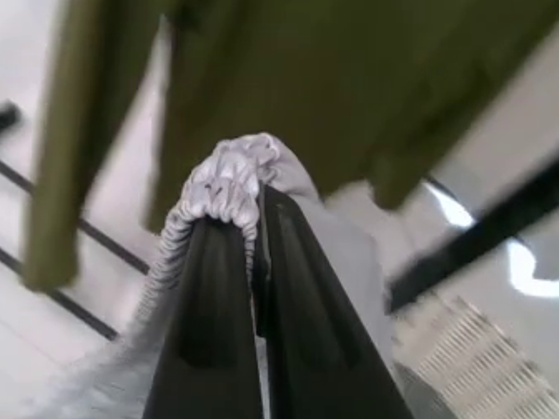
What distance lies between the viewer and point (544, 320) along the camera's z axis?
1395 mm

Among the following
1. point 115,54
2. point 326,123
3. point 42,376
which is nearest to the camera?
point 115,54

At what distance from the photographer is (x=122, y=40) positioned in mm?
415

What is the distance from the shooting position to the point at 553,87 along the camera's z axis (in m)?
1.156

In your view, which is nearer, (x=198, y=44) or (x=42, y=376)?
(x=198, y=44)

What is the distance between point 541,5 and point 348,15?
271mm

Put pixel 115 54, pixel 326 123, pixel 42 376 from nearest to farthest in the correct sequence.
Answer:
pixel 115 54 < pixel 326 123 < pixel 42 376

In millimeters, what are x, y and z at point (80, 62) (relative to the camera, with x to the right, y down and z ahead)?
(-151, -113, 403)

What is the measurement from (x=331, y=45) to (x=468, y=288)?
0.997 meters

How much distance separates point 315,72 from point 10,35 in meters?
0.974

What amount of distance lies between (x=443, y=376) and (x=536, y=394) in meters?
0.116

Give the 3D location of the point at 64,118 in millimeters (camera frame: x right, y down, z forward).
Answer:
(-180, -77, 442)

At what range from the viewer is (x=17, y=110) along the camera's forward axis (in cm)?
105.5

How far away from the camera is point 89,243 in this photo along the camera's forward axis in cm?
99.6

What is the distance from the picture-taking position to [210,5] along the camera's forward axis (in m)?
0.413

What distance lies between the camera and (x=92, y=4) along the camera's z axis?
1.217 feet

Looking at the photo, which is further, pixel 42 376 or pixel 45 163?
pixel 42 376

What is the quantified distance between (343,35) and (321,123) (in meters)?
0.105

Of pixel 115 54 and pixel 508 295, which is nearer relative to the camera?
pixel 115 54

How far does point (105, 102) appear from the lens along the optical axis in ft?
1.496

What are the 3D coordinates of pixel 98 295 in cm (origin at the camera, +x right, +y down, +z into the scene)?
(-32.3, 15.4, 95.0)

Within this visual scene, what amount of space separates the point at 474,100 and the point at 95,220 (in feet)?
2.269

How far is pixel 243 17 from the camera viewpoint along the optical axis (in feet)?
1.446
